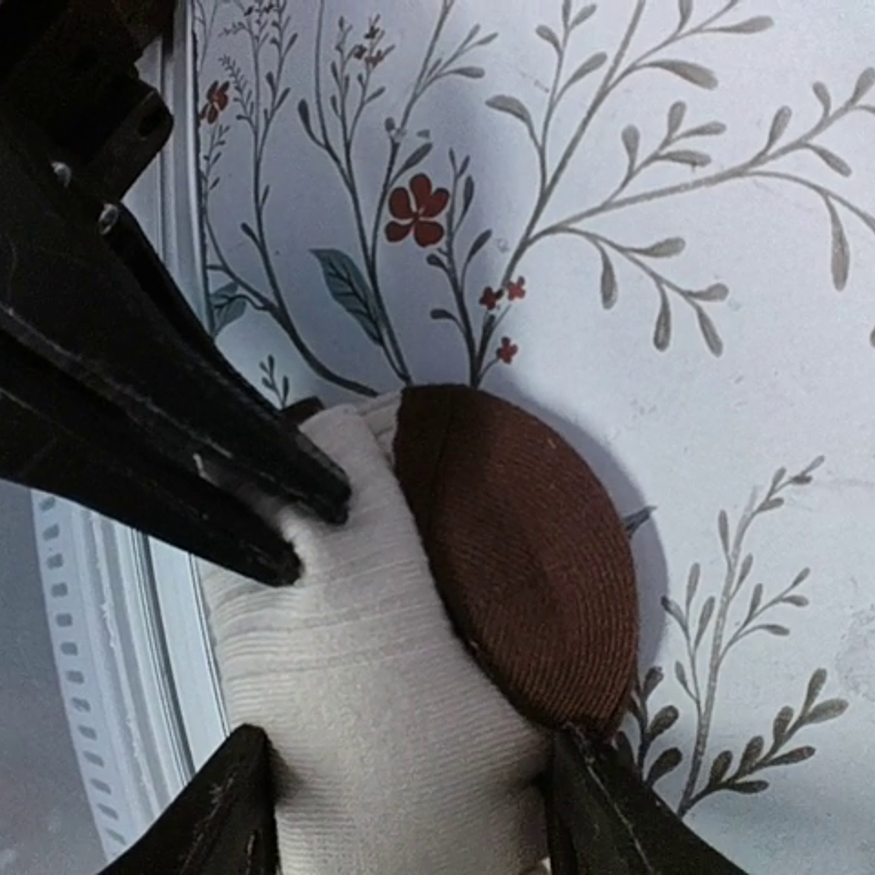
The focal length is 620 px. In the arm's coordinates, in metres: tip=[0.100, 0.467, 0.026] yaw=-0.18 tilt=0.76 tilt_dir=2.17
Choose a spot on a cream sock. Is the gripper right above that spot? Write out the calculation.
Cream sock: at (409, 764)
Where the gripper would land: (414, 751)
Error right in the image: about 0.007 m
Error up in the image: about 0.004 m
Image right, in the arm's axes = (cos(yaw), sin(yaw)) = (cos(-0.18), sin(-0.18)) = (0.984, -0.179)
Image up, in the arm's axes = (-sin(yaw), cos(yaw)) = (0.179, 0.984)
Move = error right * image right + error up * image up = 0.007 * (0.984, -0.179) + 0.004 * (0.179, 0.984) = (0.008, 0.003) m
New position = tip + move = (0.100, 0.467) + (0.008, 0.003) = (0.108, 0.470) m
Distance to move = sqrt(0.008^2 + 0.003^2) = 0.009 m
Lined up (within 0.02 m)? 0.009 < 0.02, so yes
